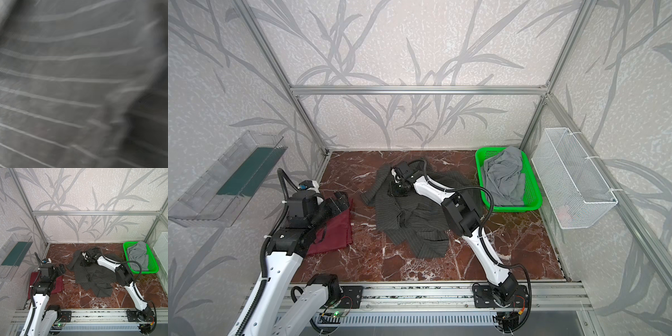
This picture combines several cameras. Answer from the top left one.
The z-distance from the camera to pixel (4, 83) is 11.7 centimetres.
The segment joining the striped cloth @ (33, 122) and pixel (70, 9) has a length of 6.1 centimetres.
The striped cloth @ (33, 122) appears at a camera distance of 11.4 centimetres.
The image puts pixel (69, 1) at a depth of 10.7 centimetres.
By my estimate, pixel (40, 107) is 11.4 centimetres from the camera.
